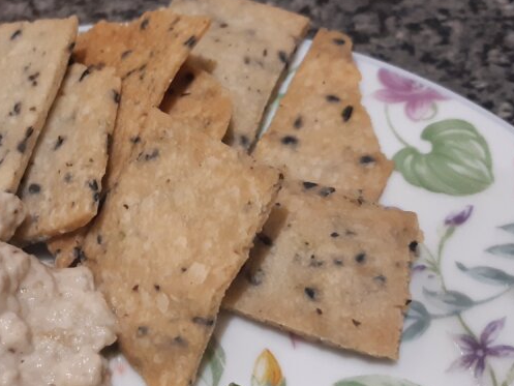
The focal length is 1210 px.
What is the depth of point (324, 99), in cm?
31.8
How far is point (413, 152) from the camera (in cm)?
31.0
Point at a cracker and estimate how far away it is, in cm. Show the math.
Pixel: (331, 270)
Edges: (249, 258), (407, 283)
Span in pixels = sqrt((407 - 249)**2 + (283 - 258)**2) = 160 px
Real span ~ 3.8 cm
Depth = focal length * real span / span in pixels = 1210 * 3.8 / 160 = 28.7 cm
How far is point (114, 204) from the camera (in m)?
0.297
